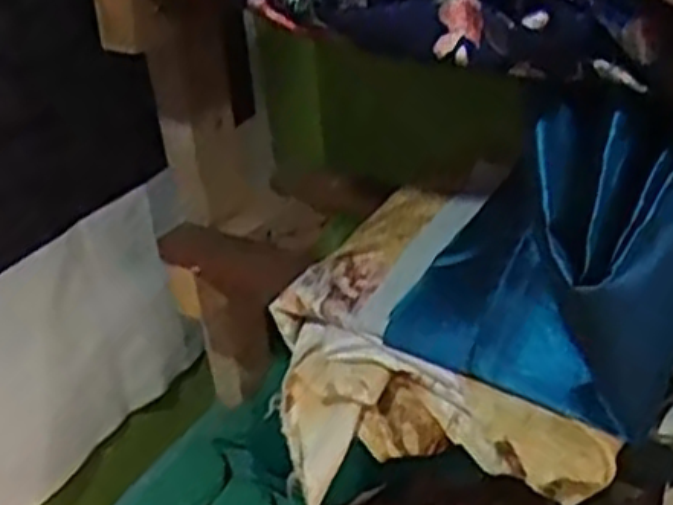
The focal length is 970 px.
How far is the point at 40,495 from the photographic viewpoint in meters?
0.915

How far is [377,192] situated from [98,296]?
27.6 cm

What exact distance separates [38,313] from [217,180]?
7.58 inches

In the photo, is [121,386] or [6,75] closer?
[6,75]

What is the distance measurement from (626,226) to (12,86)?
50.3cm

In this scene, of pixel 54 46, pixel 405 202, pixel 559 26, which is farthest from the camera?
pixel 54 46

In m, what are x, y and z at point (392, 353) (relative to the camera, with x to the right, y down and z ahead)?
(0.036, 0.065, 0.628)

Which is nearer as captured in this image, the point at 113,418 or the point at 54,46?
the point at 54,46

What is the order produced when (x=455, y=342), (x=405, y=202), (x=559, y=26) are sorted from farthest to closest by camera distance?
(x=405, y=202) → (x=455, y=342) → (x=559, y=26)

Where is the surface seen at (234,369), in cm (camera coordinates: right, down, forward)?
(-10.1, 11.7, 97.7)

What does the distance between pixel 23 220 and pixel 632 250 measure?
0.520 metres

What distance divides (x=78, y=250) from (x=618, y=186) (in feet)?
1.729

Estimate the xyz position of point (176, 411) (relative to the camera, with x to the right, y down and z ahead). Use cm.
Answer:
(-17.1, 17.0, 105.6)

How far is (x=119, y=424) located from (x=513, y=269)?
516mm

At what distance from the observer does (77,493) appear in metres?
0.959

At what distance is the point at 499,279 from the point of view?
0.623 metres

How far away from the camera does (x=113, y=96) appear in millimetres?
843

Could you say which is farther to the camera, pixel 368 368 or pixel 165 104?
pixel 165 104

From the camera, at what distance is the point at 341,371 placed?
653mm

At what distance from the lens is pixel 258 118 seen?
41.25 inches

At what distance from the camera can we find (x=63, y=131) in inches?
32.47

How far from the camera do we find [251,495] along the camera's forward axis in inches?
35.24

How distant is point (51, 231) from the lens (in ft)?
2.734
